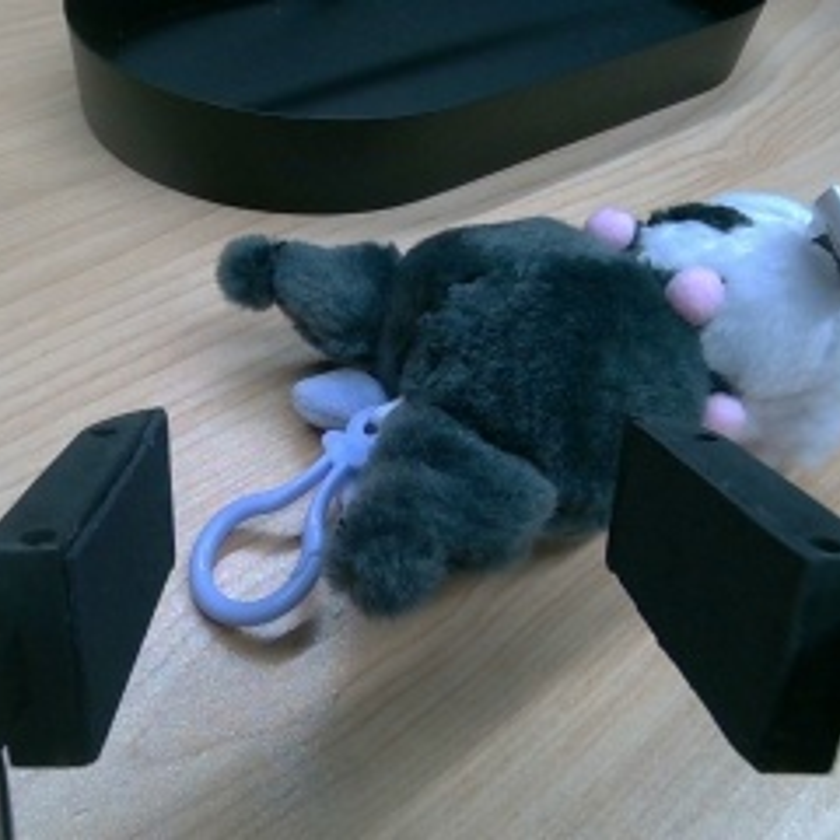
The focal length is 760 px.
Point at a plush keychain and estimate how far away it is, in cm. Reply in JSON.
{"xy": [530, 330], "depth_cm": 13.0}
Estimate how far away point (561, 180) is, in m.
0.250
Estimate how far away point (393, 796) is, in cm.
12.4
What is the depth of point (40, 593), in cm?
6.8
